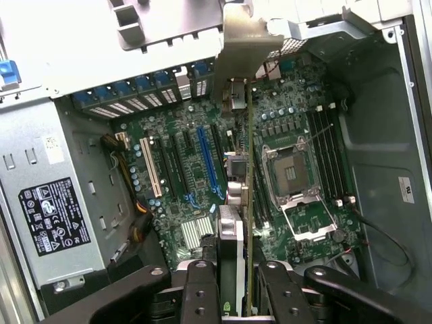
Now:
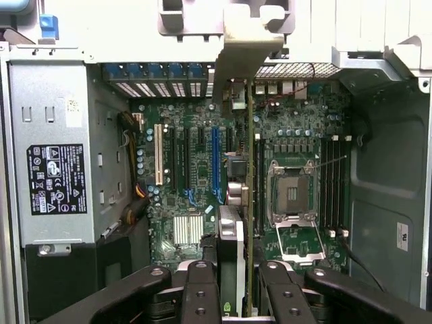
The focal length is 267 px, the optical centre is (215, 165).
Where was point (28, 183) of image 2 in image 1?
[27, 227]
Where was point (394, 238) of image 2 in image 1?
[399, 193]
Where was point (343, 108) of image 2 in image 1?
[321, 77]
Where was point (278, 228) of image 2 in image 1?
[285, 210]
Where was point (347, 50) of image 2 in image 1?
[305, 21]
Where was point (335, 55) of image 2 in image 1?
[294, 29]
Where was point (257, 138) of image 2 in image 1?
hidden
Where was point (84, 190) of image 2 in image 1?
[83, 220]
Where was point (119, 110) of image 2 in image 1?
[100, 134]
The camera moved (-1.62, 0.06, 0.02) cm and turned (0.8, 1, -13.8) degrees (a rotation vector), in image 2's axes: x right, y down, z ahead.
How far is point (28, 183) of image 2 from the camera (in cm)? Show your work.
Match in image 1: (27, 227)
Lens distortion: small
Without the rotation = (27, 227) rotated by (-0.8, -1, 13.8) degrees = (10, 184)
Shift in x = 10 - 28 = -18 px
Pixels from centre = 10 - 215 = -205 px
Depth = (focal length * move right - pixels from centre * move ahead) / shift = (267 * (-1.62) - (-205) * 0.02) / (-18) = (-432.54 - (-4.1)) / (-18) = -428.44 / (-18) = 23.8 cm
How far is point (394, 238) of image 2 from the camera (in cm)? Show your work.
Match in image 1: (399, 193)
Lens distortion: small
Without the rotation = (399, 193) rotated by (-0.8, -1, 13.8) degrees = (380, 239)
Shift in x = 380 - 394 = -14 px
Pixels from centre = 380 - 215 = 165 px
Depth = (focal length * move right - pixels from centre * move ahead) / shift = (267 * (-1.62) - 165 * 0.02) / (-14) = (-432.54 - 3.3) / (-14) = -435.84 / (-14) = 31.1 cm
